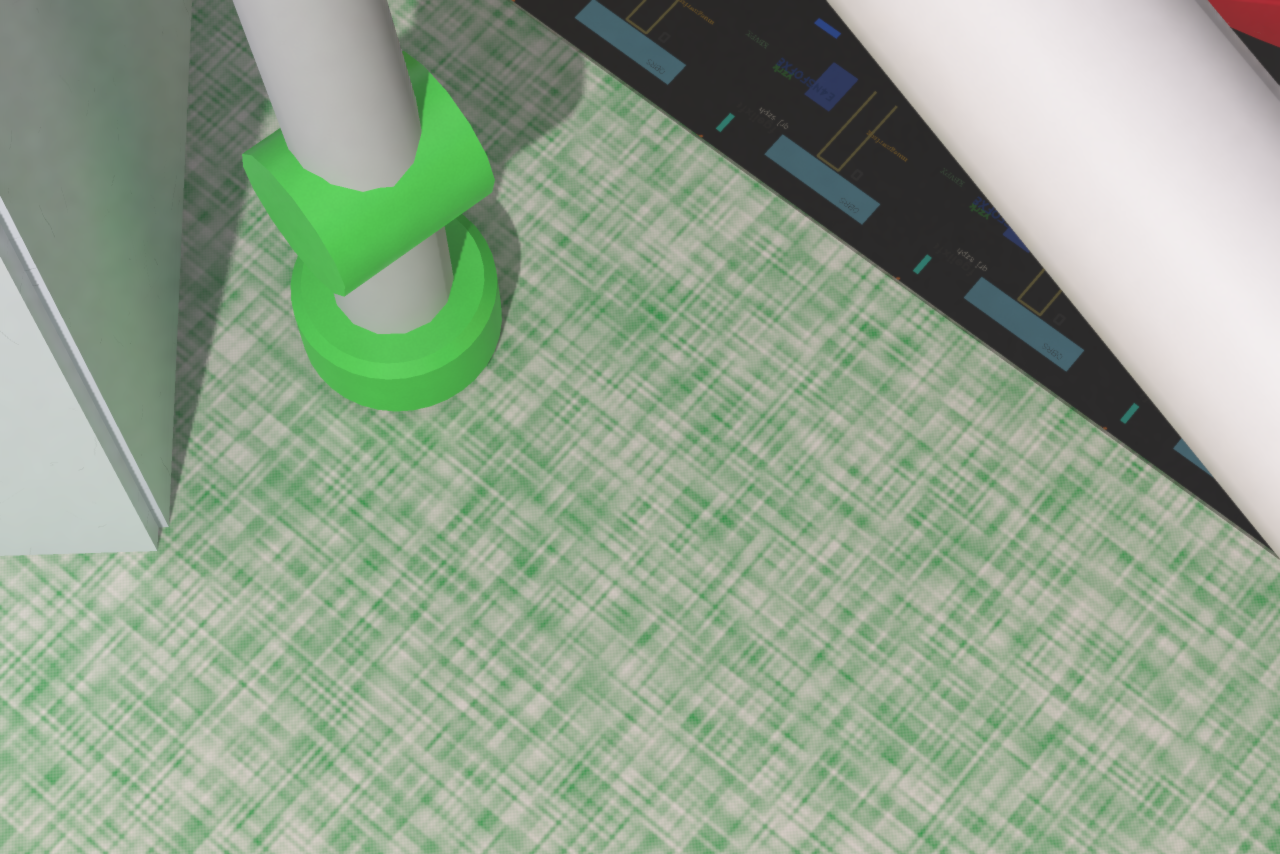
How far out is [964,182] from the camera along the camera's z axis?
5.241 feet

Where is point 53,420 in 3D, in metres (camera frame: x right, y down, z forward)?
(-0.172, -0.002, 0.759)

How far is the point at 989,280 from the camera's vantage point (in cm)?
157.1

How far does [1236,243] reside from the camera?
13.41 inches

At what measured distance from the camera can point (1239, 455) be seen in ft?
1.142

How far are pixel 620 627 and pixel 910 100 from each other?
0.497 meters

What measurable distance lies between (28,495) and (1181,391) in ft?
1.753

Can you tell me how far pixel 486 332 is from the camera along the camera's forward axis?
0.865 meters

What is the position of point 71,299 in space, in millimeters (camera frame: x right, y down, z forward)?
(-160, -36, 726)

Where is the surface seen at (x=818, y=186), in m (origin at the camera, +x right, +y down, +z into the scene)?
(0.110, -0.149, 1.597)

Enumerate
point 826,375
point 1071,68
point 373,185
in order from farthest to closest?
1. point 826,375
2. point 373,185
3. point 1071,68

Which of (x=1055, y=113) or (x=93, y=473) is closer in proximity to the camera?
(x=1055, y=113)

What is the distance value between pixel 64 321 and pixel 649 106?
11.01 inches

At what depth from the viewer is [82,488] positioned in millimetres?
809

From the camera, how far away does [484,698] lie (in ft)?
2.763

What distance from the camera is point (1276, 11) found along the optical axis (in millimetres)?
728

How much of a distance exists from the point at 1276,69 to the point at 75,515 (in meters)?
1.018

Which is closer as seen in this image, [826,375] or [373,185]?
[373,185]

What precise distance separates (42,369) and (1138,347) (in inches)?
17.36

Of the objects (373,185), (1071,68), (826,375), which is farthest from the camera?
(826,375)

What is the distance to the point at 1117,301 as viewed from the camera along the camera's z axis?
35.1 centimetres

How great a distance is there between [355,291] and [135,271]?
0.070m

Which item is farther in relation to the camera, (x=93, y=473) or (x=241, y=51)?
(x=241, y=51)
